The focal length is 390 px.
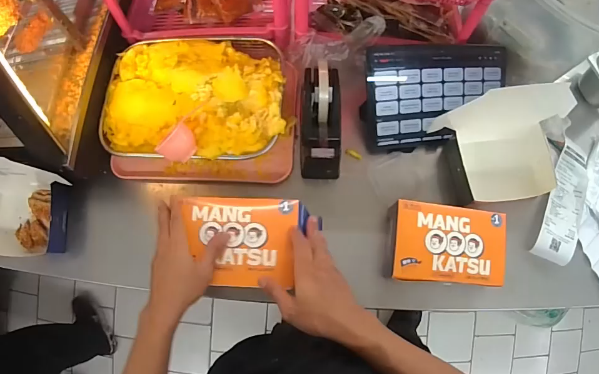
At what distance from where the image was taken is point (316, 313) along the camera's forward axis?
40.3cm

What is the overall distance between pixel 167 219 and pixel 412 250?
0.34m

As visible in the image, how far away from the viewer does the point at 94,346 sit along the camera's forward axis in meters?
1.27

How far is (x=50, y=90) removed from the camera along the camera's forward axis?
469 mm

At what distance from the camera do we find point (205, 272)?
18.63 inches

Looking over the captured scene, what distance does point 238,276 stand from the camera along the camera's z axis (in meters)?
0.49

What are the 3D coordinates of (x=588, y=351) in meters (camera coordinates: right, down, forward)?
(1.340, 0.705, 1.267)

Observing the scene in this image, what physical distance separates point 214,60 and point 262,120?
4.75 inches

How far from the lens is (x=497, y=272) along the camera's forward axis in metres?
0.50

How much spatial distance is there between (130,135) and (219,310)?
95.3cm

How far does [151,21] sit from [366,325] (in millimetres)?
658

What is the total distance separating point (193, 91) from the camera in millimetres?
538

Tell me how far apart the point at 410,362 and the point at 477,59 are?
1.526ft

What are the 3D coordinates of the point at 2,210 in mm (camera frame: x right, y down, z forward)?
(-571, 32, 582)

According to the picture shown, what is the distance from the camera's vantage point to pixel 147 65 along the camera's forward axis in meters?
0.56

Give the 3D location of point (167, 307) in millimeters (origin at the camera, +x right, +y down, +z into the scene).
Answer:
(-154, 140, 415)

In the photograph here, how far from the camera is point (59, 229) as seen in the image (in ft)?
1.83

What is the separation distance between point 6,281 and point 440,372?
1.68 metres
